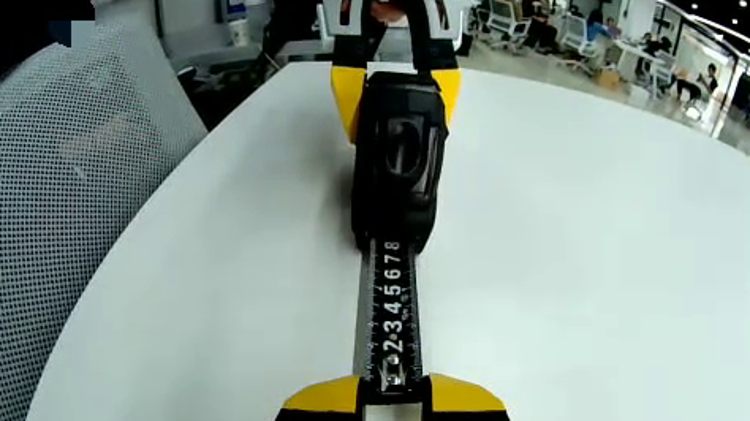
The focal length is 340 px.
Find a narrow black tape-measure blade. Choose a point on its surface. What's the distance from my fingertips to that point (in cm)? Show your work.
Where the fingertips would meet: pixel (404, 365), depth ~ 12.5 cm
Narrow black tape-measure blade: pixel (393, 350), depth ~ 13.0 cm
Forward = object depth - fingertip depth = 13.0 - 12.5 = 0.5 cm
Right of the fingertips ~ -0.5 cm
Down from the fingertips ~ -0.5 cm
Total distance = sqrt(forward**2 + right**2 + down**2) = sqrt(0.5**2 + (-0.5)**2 + (-0.5)**2) = 0.9 cm
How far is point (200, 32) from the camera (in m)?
1.355
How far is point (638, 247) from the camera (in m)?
0.208
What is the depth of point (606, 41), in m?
3.582
